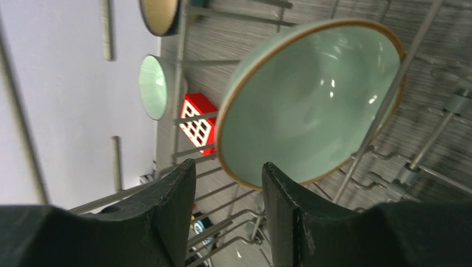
would 3 cm of forward travel leave the gripper short of the dish rack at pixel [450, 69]
True or false?
True.
Please estimate how far the bowl at pixel [161, 66] lies ahead of the gripper tips along its pointing axis.
24.6 cm.
State the lateral offset of the dish rack with respect to the gripper tips.
Right: 16.0 cm.
